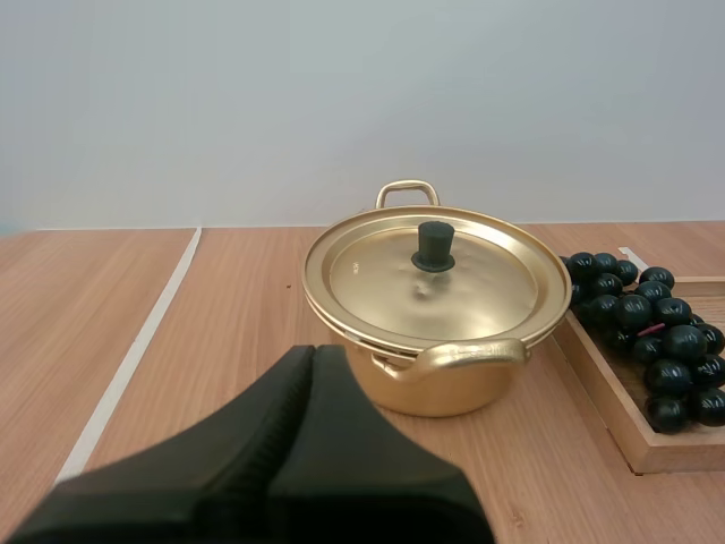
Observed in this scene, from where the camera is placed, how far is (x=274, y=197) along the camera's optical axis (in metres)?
0.479

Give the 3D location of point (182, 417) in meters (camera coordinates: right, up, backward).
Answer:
(-0.118, -0.092, -0.275)

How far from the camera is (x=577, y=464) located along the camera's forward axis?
0.829ft

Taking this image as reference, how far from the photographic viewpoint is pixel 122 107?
16.52 inches

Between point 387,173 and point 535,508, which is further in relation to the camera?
point 387,173

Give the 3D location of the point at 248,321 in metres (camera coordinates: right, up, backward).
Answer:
(-0.099, -0.041, -0.359)

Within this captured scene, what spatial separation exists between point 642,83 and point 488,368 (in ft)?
1.213

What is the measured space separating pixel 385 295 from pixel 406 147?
240mm

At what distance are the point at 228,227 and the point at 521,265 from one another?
12.98 inches

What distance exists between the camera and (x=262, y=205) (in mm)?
484

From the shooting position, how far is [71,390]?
29.2 centimetres

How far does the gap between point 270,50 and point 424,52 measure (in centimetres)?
14.2

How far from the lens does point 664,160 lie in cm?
47.9

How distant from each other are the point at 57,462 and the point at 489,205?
17.29 inches

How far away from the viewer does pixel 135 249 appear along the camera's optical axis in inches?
17.79

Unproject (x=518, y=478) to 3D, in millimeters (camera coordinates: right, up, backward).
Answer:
(83, -116, -245)

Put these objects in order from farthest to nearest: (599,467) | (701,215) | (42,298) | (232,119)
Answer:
(701,215)
(232,119)
(42,298)
(599,467)

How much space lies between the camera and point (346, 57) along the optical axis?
1.334 ft

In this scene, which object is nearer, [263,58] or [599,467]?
[599,467]

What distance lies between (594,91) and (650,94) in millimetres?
60

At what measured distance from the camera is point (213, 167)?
457 mm

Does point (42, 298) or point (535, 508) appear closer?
point (535, 508)

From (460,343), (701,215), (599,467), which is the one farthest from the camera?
(701,215)
